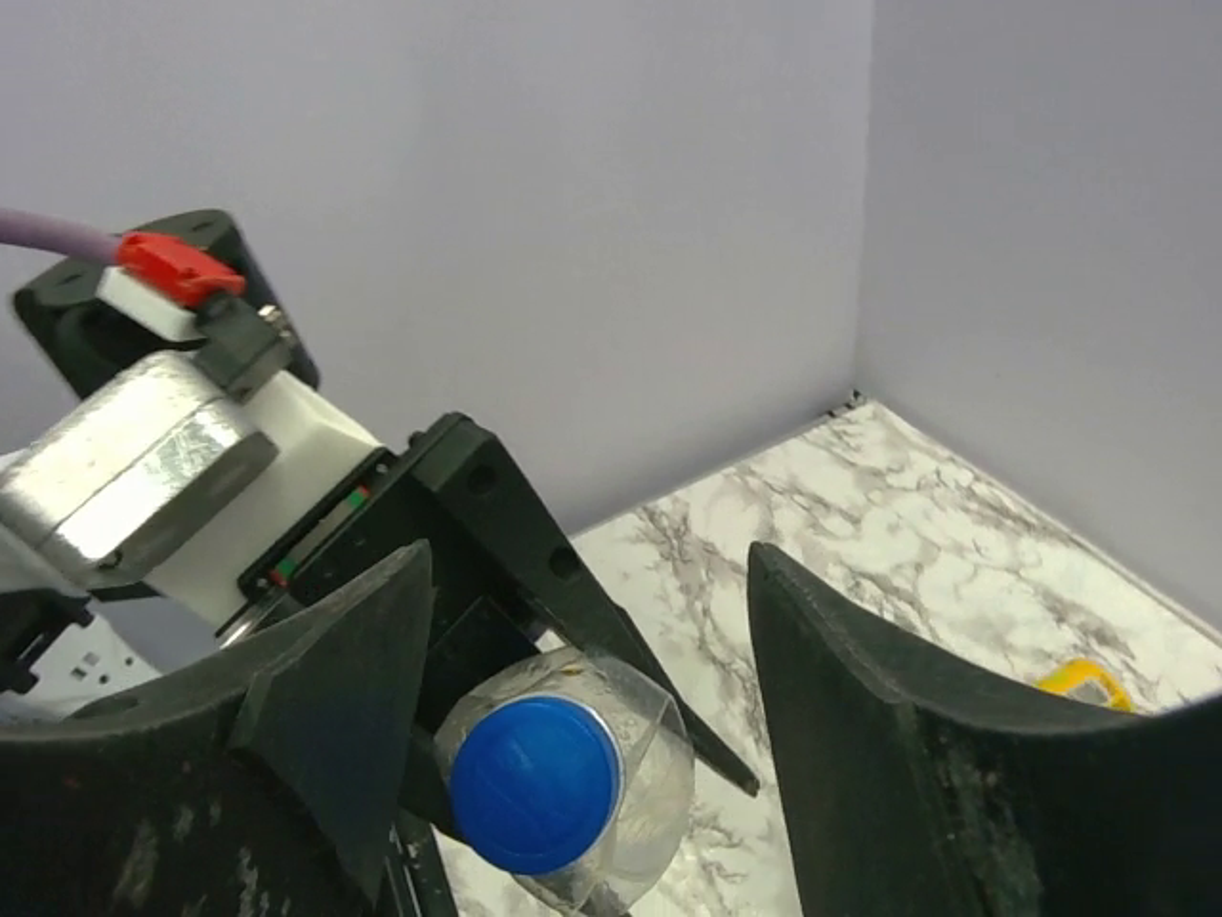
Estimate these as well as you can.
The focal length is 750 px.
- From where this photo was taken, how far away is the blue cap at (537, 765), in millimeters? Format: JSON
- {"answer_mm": 130}
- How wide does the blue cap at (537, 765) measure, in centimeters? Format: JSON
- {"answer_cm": 2.9}
